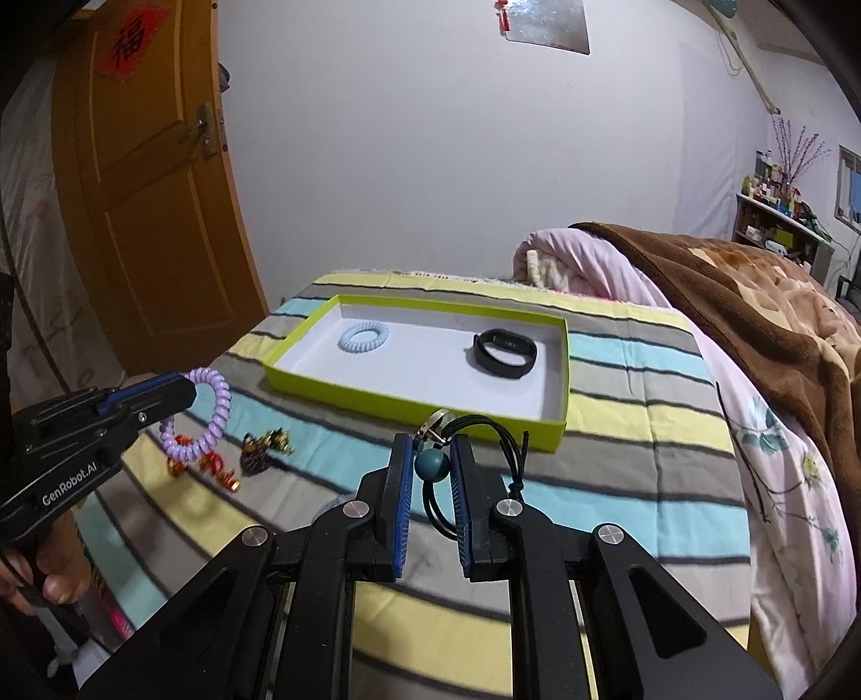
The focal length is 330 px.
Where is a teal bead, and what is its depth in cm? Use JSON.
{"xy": [431, 462], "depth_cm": 10.8}
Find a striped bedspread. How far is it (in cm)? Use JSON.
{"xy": [644, 455], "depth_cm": 21.8}
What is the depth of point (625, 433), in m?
0.239
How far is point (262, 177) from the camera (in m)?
1.062
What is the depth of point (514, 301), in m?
0.421
